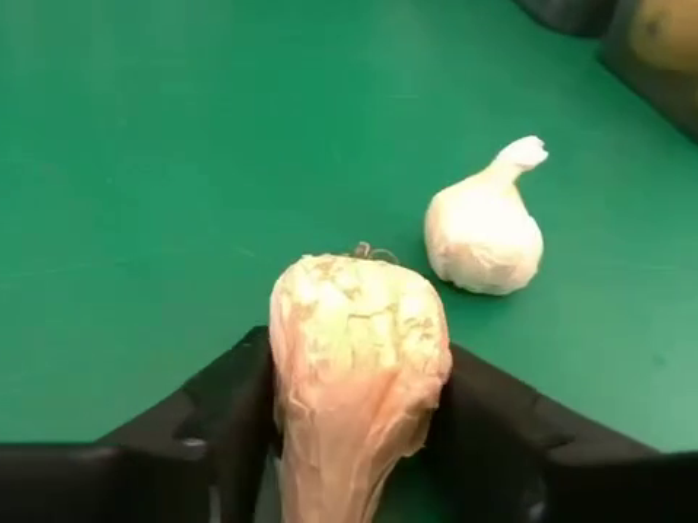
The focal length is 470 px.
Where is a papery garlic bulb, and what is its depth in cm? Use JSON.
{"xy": [357, 325], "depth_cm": 8.7}
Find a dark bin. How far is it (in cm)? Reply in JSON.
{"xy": [685, 48], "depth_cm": 20.6}
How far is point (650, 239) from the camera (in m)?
0.151
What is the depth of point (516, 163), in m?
0.114
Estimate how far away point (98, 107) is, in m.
0.172
